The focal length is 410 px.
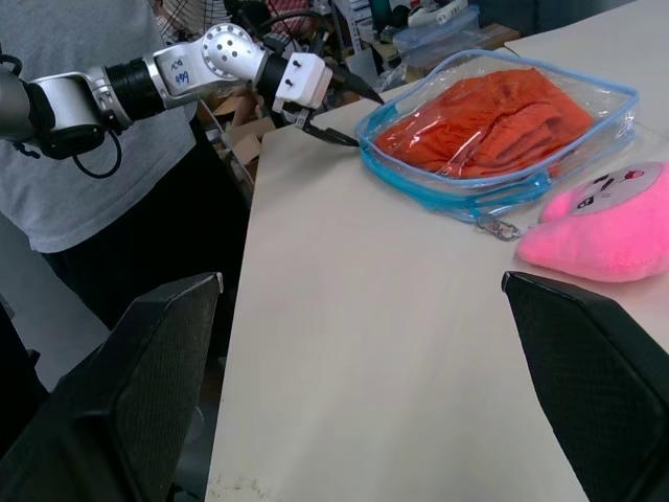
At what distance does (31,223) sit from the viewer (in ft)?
1.921

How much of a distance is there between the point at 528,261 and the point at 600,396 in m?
0.237

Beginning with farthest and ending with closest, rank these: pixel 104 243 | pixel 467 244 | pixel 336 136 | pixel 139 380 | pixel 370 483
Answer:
pixel 104 243
pixel 336 136
pixel 467 244
pixel 370 483
pixel 139 380

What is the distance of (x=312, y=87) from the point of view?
1.368ft

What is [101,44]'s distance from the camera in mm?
518

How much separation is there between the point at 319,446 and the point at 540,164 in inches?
10.57

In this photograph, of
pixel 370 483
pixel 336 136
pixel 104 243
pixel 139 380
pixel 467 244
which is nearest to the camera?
pixel 139 380

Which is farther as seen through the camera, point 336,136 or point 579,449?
point 336,136

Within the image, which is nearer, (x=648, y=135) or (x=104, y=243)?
(x=648, y=135)

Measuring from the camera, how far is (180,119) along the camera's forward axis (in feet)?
2.226

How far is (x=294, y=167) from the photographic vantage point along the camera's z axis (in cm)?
56.5

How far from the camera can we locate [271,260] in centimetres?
40.2

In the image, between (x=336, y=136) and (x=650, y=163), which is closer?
(x=650, y=163)

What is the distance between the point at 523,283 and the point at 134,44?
2.133ft

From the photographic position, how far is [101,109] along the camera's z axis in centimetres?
41.9

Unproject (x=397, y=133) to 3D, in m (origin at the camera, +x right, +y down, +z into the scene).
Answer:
(0.076, -0.130, 0.457)

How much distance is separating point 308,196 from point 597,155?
0.936ft

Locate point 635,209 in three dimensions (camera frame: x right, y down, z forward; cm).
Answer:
(16.8, -2.3, 22.4)

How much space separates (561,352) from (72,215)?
67.2cm

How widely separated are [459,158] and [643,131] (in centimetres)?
15.5

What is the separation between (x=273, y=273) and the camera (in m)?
0.384

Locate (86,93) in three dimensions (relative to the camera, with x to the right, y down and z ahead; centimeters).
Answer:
(-24.3, -15.7, 40.7)

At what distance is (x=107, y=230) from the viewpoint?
64.4 centimetres
